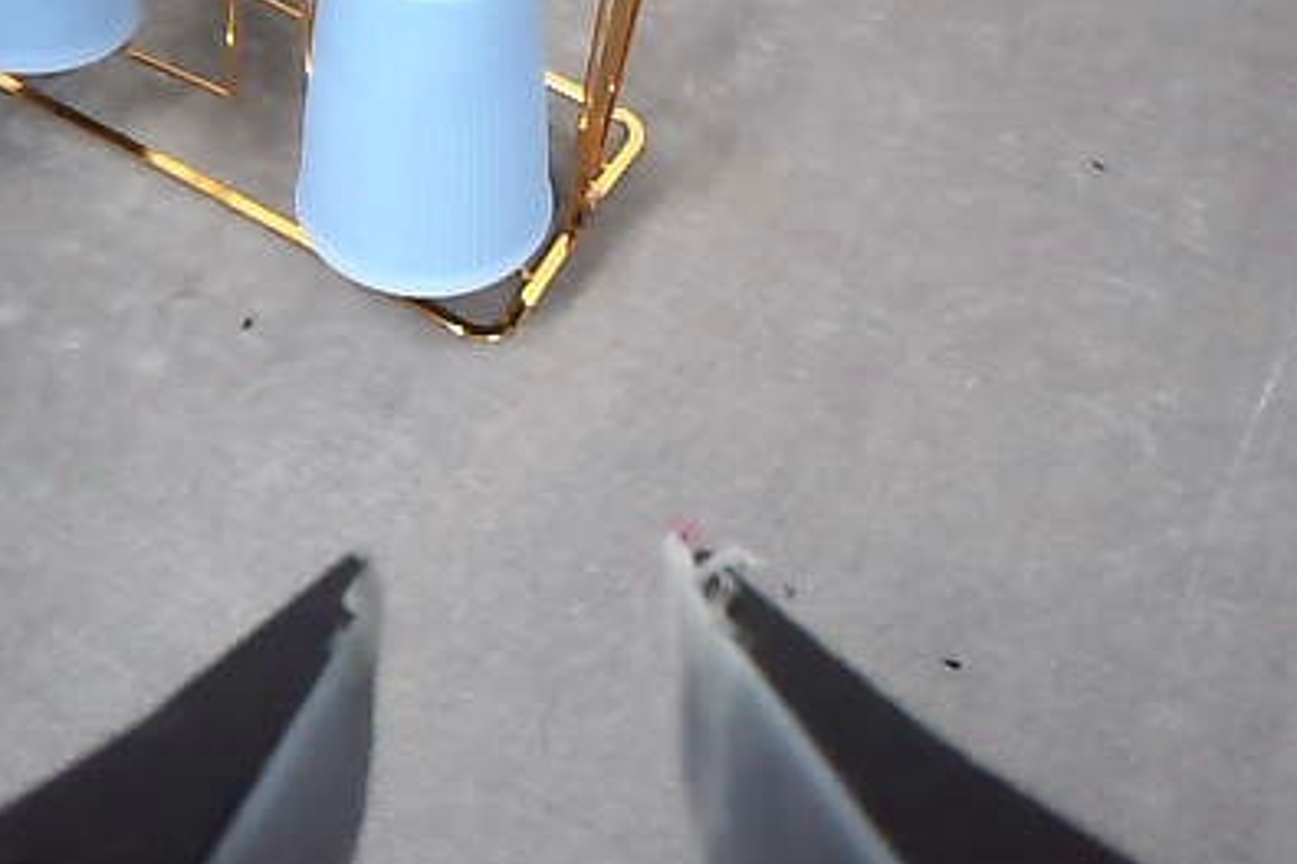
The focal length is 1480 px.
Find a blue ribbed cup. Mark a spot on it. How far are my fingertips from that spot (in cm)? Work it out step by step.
Where the fingertips would meet: at (550, 590), depth ~ 13.4 cm
Blue ribbed cup: at (428, 195), depth ~ 42.2 cm
Forward = object depth - fingertip depth = 42.2 - 13.4 = 28.8 cm
Right of the fingertips ~ -3.5 cm
Down from the fingertips ~ -5.7 cm
Total distance = sqrt(forward**2 + right**2 + down**2) = sqrt(28.8**2 + (-3.5)**2 + (-5.7)**2) = 29.6 cm
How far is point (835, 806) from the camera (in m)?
0.09
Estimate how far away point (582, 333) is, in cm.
50.3
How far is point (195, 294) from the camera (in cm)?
48.7
